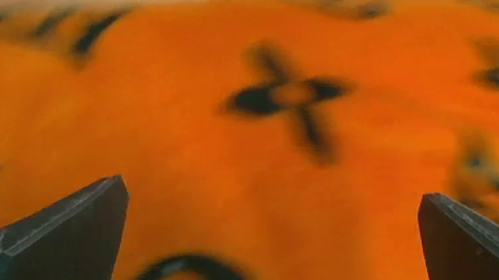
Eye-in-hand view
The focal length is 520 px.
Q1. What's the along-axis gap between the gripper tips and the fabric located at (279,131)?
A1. approximately 4.3 centimetres

